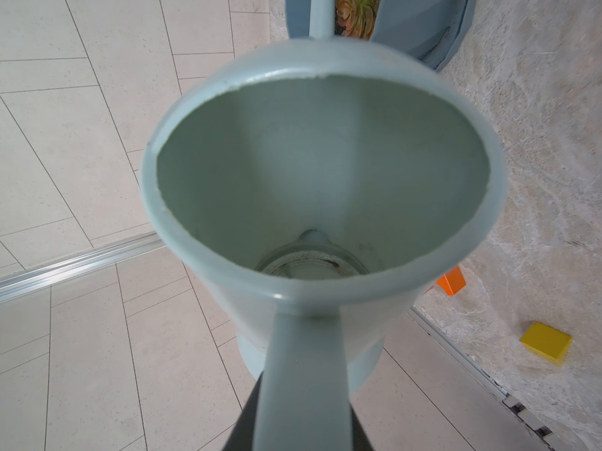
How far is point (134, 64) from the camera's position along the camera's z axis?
1.490 feet

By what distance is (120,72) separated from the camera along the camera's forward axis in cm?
44.9

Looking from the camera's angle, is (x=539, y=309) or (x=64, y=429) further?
(x=64, y=429)

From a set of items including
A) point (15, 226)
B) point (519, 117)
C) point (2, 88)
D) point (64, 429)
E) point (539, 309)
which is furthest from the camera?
point (15, 226)

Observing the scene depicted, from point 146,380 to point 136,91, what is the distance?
18.53 inches

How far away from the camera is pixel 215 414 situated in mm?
356

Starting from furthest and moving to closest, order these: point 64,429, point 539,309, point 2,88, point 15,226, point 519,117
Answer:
point 15,226, point 2,88, point 64,429, point 539,309, point 519,117

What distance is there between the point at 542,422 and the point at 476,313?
0.437ft

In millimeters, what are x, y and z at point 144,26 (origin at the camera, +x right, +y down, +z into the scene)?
(-265, -316, 442)

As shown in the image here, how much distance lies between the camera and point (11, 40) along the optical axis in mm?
366

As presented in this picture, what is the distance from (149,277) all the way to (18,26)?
0.413 meters

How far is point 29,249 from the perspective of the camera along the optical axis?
486 millimetres

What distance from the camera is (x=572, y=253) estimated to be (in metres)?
0.231

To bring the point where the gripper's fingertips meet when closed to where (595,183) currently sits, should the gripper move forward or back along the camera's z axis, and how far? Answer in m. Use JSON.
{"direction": "forward", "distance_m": 0.116}

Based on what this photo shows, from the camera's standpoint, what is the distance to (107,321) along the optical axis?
463 mm

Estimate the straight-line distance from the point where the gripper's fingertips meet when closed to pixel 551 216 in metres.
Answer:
0.283

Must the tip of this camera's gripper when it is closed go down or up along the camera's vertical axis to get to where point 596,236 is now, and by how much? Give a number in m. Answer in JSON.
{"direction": "up", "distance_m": 0.046}

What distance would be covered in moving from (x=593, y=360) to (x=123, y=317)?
662mm

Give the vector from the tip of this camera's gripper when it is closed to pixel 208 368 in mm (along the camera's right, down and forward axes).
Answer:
(-151, 166, 311)

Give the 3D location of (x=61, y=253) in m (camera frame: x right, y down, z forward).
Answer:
(-0.498, 0.054, 0.521)

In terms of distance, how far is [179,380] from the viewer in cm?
39.0

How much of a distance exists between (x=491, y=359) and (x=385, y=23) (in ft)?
1.252

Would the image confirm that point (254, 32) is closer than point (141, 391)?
No

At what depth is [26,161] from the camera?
427 millimetres

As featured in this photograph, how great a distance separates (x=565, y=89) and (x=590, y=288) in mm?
165

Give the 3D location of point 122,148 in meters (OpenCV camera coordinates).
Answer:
(-0.348, -0.140, 0.499)
